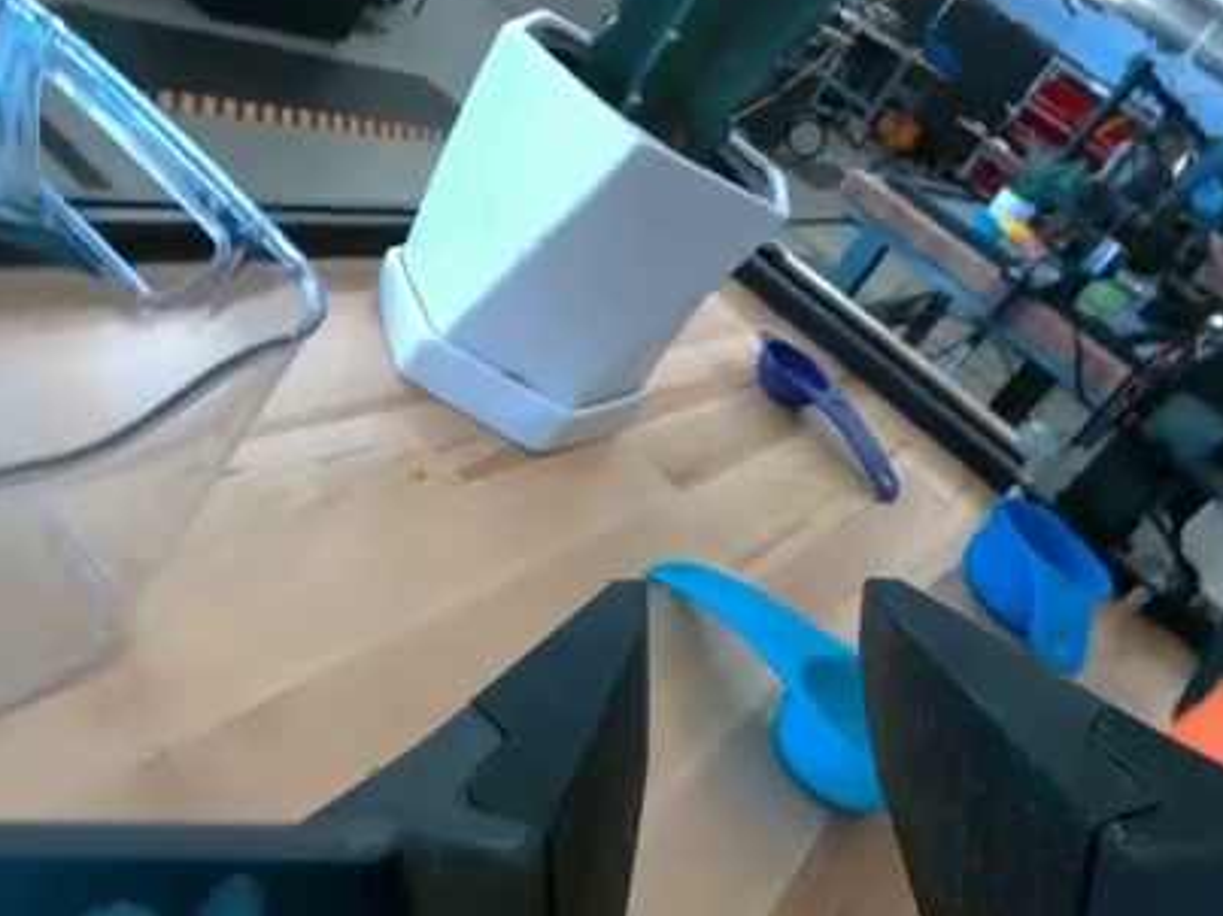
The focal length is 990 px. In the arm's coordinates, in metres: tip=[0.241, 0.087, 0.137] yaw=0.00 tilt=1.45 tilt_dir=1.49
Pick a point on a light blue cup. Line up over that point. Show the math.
Light blue cup: pixel (1030, 568)
Where the gripper would land: below the image
Gap right in the image: about 0.268 m
Gap up in the image: about 0.337 m
Image right, in the arm's axes = (cos(yaw), sin(yaw)) = (cos(0.00), sin(0.00)) = (1.000, 0.000)
Image up, in the arm's axes = (-sin(yaw), cos(yaw)) = (0.000, 1.000)
Move = gap right * image right + gap up * image up = 0.268 * (1.000, 0.000) + 0.337 * (0.000, 1.000) = (0.268, 0.337) m
Goal = tip + move = (0.241, 0.087) + (0.268, 0.337) = (0.509, 0.424) m
Length of the move = sqrt(0.268^2 + 0.337^2) = 0.431 m
Lined up before moving (within 0.02 m)? 0.431 >= 0.02, so no
